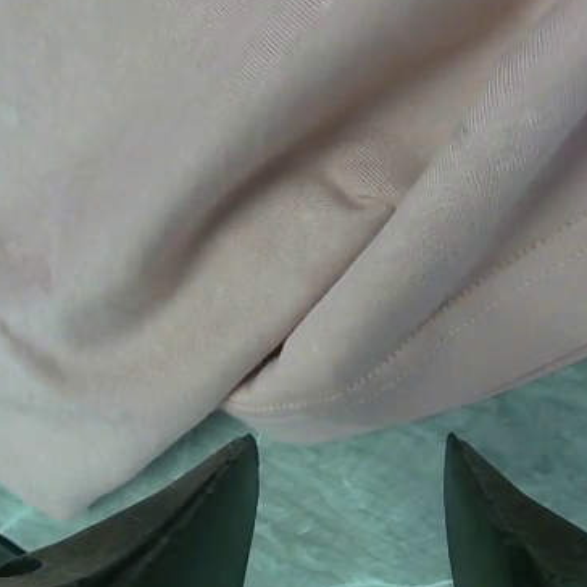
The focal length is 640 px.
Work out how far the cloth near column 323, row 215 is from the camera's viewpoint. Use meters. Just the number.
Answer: 0.152
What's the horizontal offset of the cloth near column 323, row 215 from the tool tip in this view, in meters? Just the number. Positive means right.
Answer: -0.006
